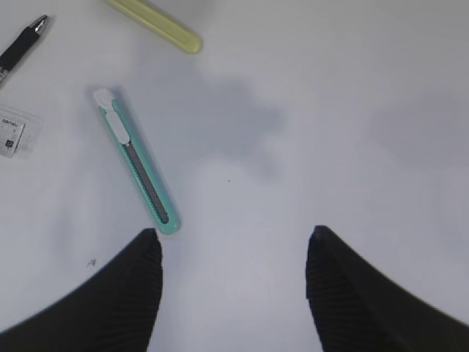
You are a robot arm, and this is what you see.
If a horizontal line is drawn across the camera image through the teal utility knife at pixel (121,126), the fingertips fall below it.
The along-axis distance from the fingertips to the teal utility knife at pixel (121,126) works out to 6.9in.
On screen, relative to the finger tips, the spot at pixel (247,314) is lower.
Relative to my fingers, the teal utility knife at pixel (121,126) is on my left.
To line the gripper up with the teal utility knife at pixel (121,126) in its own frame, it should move 3.3in to the left and 0.8in down.
